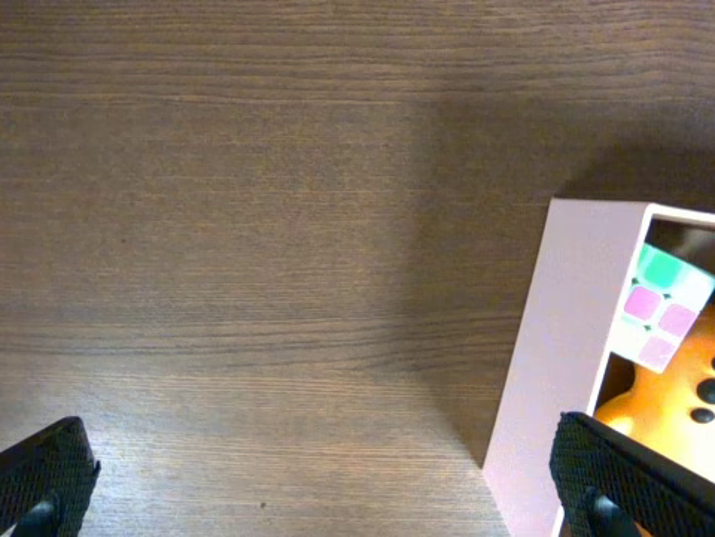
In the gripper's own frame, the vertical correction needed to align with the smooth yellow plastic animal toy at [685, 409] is 10 centimeters down.
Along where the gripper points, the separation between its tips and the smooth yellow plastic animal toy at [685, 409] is 12 centimeters.
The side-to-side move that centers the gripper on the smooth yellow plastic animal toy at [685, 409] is 19 centimeters right.
